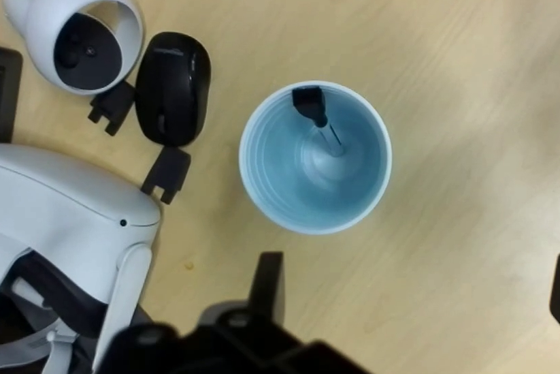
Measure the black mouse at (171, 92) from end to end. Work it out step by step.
Real size ~ 9.3 cm
Endpoints: (164, 144), (179, 33)
Apparent size = sqrt((179 - 164)**2 + (144 - 33)**2) = 112 px
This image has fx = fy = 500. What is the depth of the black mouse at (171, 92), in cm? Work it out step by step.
Distance from the camera = focal length * real size / apparent size = 500 * 9.3 / 112 = 41.5 cm
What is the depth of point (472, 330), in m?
0.429
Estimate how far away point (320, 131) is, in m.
0.417
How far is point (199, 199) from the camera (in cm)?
45.5
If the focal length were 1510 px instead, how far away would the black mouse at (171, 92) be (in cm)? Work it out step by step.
Distance from the camera = focal length * real size / apparent size = 1510 * 9.3 / 112 = 125.4 cm
